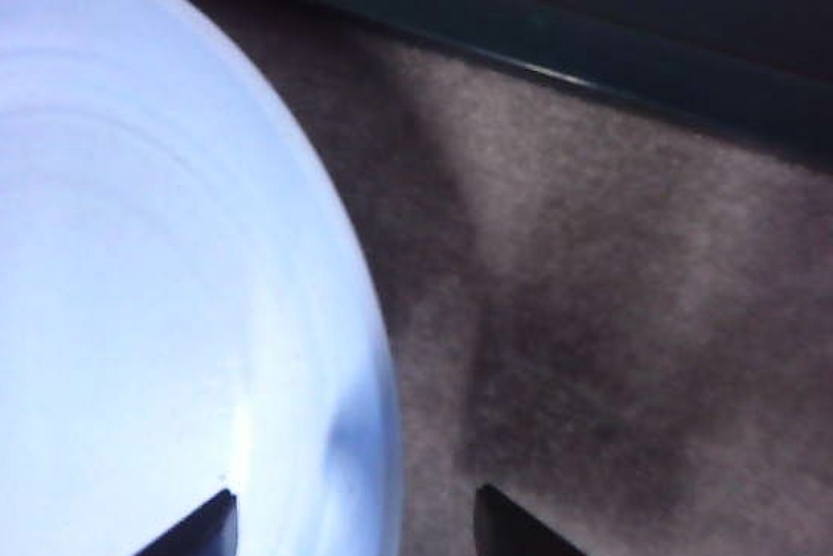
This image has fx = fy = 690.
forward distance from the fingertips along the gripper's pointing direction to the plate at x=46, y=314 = 4.9 cm
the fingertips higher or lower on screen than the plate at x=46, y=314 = Lower
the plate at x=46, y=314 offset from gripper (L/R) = Left: 7.2 cm
